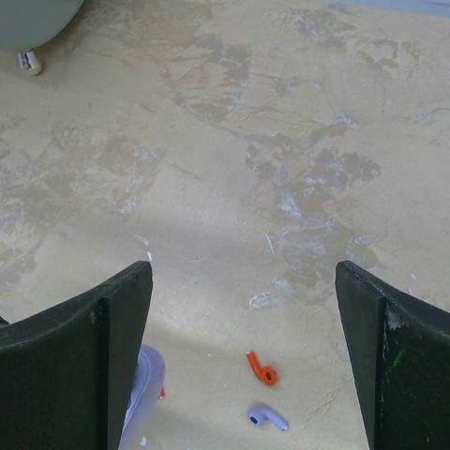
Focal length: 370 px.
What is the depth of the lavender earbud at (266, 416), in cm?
30.0
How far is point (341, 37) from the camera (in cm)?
38.4
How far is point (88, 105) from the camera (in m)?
0.412
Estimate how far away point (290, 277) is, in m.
0.322
